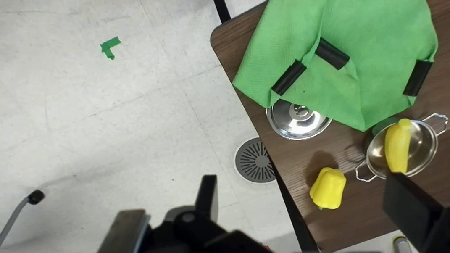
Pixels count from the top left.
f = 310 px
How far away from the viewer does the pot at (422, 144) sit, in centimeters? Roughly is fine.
47 centimeters
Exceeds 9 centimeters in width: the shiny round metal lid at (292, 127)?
No
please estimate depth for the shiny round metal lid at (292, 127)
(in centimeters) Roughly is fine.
46 centimeters
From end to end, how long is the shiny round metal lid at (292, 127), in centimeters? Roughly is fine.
9 centimeters
